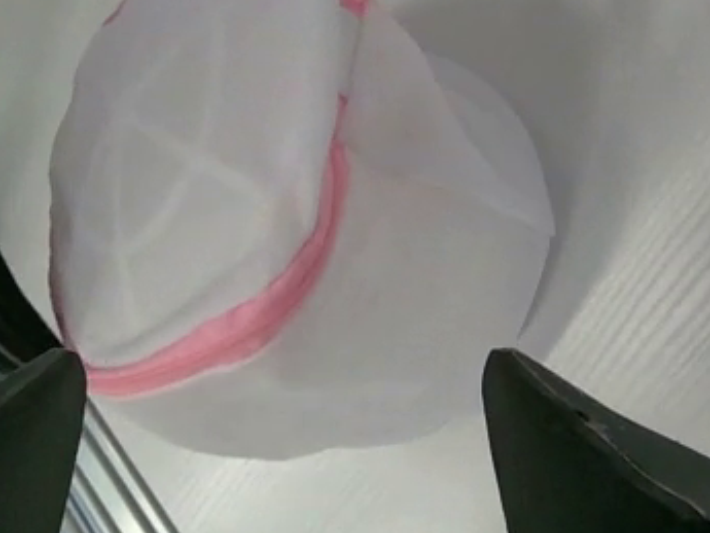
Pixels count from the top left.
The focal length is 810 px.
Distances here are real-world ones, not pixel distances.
**distance pixel 89,427 and pixel 626,198**
36.5 centimetres

**Determine the distance from pixel 303,81 to the rounded bag located at 303,206.**
2.9 centimetres

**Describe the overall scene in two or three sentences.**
A soft, rounded item made of sheer white fabric with a curved pink band lies on a pale surface with fine lines. Two dark gripper fingers reach in from the lower left and lower right. Shiny metallic strips and something black show at the left edge.

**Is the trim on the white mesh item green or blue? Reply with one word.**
Pink

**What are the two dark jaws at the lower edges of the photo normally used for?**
They are used for gripping and picking up objects.

